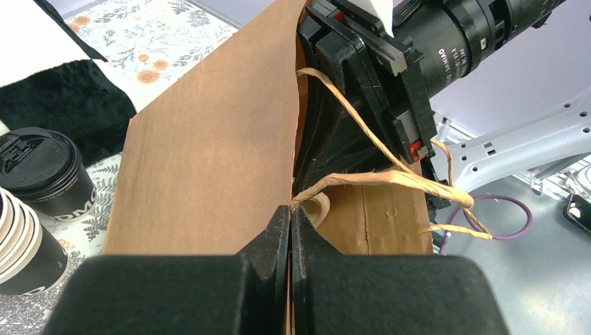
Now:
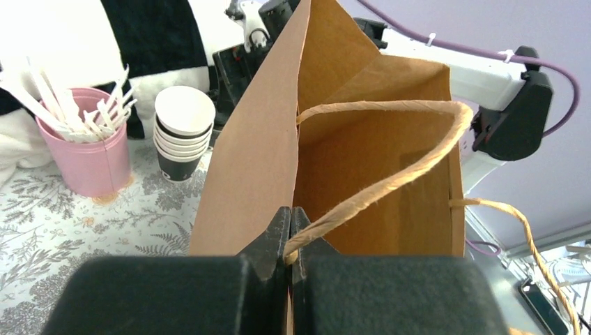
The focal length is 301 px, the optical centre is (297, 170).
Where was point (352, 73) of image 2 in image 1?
out of view
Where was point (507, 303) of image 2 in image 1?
[558, 240]
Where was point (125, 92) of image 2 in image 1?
out of view
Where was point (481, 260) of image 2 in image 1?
[507, 197]
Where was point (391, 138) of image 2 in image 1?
out of view
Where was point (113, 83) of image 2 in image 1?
out of view
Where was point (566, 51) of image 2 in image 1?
out of view
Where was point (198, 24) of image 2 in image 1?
out of view
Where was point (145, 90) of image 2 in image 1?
out of view
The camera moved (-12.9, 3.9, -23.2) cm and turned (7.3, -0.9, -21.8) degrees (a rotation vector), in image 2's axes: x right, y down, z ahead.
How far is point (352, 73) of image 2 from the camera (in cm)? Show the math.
Same point in image 1: out of view, so can't triangulate
Depth: about 21.2 cm
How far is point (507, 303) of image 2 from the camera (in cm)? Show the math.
Same point in image 1: (558, 240)
Lens distortion: small
Without the rotation = (558, 240) rotated by (-7.3, 0.9, 21.8) degrees = (527, 384)
Parallax in y = 384 - 303 = 81 px
Pixels from centre = 384 - 170 = 214 px
Depth = (focal length * move down - pixels from centre * move ahead) / parallax = (301 * 3.9 - 214 * (-23.2)) / 81 = (1173.9 - (-4964.8)) / 81 = 6138.7 / 81 = 75.8 cm
